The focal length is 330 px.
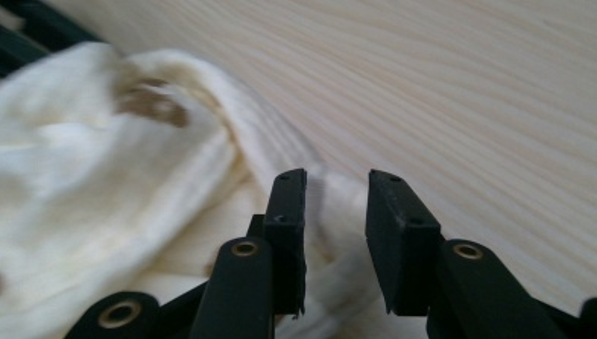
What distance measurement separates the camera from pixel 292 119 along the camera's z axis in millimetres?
165

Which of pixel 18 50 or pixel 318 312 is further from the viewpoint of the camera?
pixel 18 50

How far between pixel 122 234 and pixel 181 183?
0.026 meters

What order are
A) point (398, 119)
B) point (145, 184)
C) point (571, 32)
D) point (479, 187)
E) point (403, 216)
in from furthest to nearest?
1. point (571, 32)
2. point (398, 119)
3. point (479, 187)
4. point (145, 184)
5. point (403, 216)

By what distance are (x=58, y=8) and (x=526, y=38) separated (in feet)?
0.969

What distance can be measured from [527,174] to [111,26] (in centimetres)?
24.6

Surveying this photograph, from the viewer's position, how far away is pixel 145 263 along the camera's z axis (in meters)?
0.104

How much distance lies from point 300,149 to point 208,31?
0.108m

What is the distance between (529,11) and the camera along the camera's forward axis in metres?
0.200

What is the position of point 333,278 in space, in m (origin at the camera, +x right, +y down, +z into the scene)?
(0.010, 0.032, 0.096)

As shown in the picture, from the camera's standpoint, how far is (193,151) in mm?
132

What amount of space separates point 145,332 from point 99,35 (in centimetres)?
21.1

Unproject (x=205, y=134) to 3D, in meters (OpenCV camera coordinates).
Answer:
(-0.039, -0.015, 0.138)

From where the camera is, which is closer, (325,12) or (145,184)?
(145,184)

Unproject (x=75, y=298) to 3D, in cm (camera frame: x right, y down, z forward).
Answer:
(-6.4, 3.7, 9.5)

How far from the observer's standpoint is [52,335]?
0.091 meters

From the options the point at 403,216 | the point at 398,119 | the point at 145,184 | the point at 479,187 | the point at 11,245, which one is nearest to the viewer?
the point at 403,216

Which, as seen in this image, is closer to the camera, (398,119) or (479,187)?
(479,187)

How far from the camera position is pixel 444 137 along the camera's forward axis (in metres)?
0.155

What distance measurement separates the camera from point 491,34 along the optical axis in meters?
0.191

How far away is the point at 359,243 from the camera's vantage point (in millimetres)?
108

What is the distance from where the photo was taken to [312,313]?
0.299ft

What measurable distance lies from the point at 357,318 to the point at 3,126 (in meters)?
0.127
